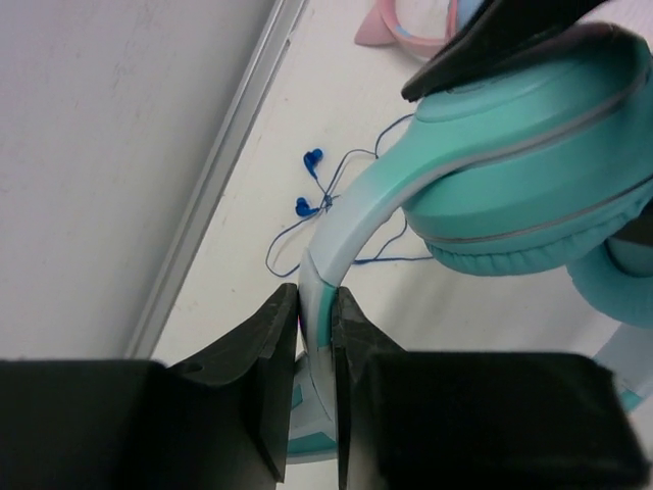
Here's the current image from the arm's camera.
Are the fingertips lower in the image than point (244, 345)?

no

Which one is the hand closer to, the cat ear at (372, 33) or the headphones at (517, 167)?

the headphones

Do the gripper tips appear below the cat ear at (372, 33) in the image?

yes

